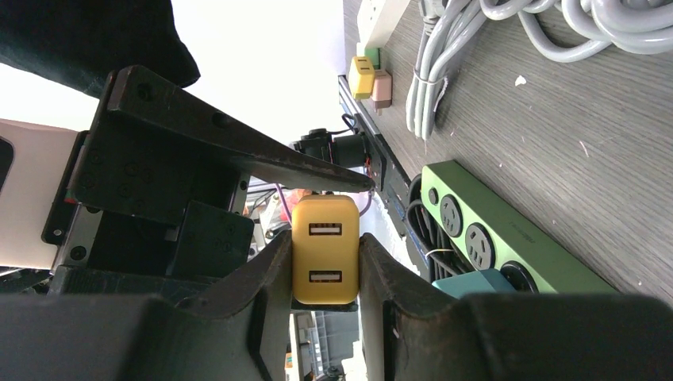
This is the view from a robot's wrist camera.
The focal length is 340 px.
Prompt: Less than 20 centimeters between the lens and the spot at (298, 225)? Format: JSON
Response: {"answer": true}

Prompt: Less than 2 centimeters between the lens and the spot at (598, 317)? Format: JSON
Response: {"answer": false}

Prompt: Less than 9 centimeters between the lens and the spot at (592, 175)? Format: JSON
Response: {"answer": false}

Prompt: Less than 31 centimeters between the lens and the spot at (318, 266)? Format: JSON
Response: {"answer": true}

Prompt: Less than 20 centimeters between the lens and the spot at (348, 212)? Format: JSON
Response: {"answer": true}

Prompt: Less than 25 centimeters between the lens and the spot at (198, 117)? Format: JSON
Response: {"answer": true}

